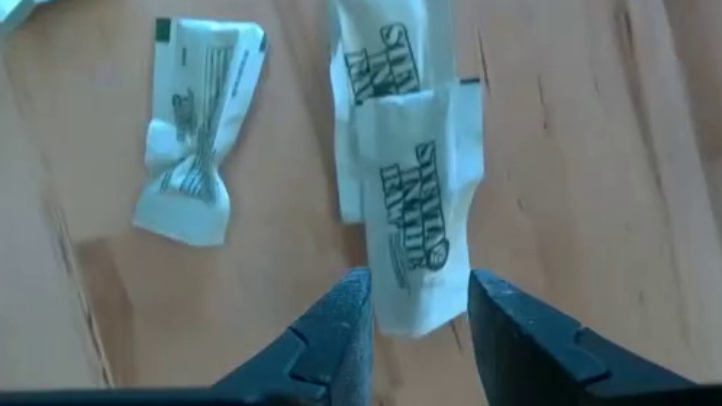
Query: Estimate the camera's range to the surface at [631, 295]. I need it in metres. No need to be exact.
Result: 0.12 m.
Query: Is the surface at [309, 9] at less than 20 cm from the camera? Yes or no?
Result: Yes.
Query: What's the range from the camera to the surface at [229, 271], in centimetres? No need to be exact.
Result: 14 cm.
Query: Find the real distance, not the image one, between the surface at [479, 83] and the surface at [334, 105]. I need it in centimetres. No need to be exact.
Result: 4 cm.
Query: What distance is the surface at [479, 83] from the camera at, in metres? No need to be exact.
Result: 0.12 m.
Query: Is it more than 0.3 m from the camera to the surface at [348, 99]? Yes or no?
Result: No.
